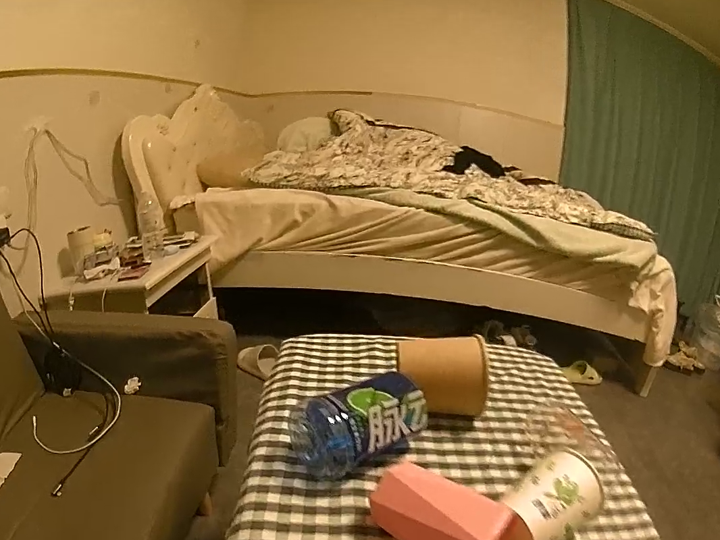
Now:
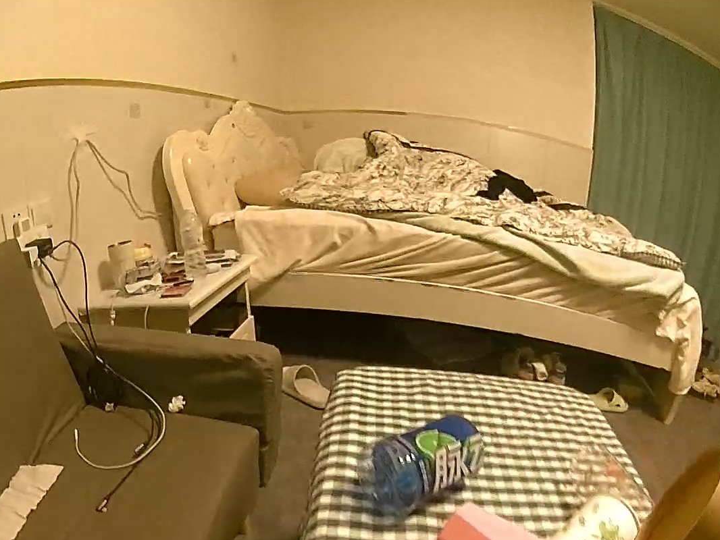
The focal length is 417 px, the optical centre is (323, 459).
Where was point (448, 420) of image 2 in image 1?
[386, 378]
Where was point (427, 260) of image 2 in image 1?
[390, 235]
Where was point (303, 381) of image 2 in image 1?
[266, 361]
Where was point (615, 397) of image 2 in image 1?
[588, 369]
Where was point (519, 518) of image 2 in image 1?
[468, 480]
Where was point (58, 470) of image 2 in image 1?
[16, 457]
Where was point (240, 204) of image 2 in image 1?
[202, 187]
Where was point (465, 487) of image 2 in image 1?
[409, 449]
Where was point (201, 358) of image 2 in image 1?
[154, 337]
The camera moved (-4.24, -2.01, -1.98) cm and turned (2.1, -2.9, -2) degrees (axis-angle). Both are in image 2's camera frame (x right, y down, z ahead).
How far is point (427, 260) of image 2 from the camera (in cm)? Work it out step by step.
Match in image 1: (390, 235)
Lens distortion: too large to triangulate
Depth: about 125.6 cm
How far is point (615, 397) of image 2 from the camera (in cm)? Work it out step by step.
Match in image 1: (588, 369)
Lens distortion: too large to triangulate
Depth: about 140.0 cm
